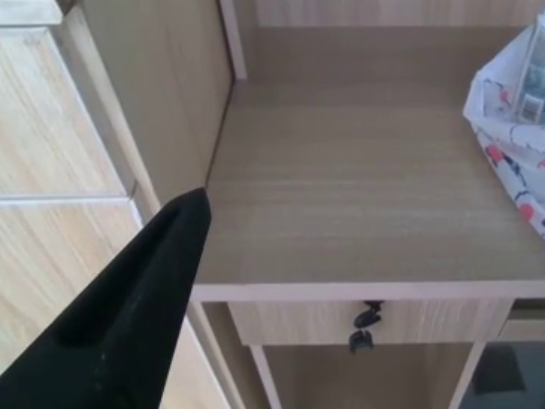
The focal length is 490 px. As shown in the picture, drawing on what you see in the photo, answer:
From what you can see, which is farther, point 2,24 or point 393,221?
point 393,221

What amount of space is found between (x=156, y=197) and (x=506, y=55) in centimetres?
38.1

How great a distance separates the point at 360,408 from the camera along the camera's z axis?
87.0cm

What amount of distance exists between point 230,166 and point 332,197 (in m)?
0.118

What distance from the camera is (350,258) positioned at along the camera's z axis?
44.0 centimetres

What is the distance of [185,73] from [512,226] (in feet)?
1.107

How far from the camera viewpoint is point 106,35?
12.62 inches

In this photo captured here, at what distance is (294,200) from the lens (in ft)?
1.628

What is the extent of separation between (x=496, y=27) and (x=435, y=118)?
232 millimetres

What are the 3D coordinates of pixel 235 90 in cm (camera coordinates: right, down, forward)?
(-4.4, -14.0, 62.8)

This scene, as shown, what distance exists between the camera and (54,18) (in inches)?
10.87

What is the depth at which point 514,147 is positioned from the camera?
1.451ft

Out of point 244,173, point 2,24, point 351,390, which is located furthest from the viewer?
point 351,390

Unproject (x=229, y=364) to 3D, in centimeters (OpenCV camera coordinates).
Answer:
(-5.1, 19.4, 59.7)

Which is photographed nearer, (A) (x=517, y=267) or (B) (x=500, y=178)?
(A) (x=517, y=267)

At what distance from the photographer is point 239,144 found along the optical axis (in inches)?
22.04

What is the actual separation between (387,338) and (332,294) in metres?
0.123

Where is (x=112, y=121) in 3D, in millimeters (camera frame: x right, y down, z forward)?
(-102, -53, 342)

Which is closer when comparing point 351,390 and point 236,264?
point 236,264

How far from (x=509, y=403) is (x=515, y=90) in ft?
2.494

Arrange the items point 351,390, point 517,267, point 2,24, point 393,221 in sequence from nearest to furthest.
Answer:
point 2,24 < point 517,267 < point 393,221 < point 351,390

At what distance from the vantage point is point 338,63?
0.647m

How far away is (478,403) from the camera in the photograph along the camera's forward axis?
96.8cm
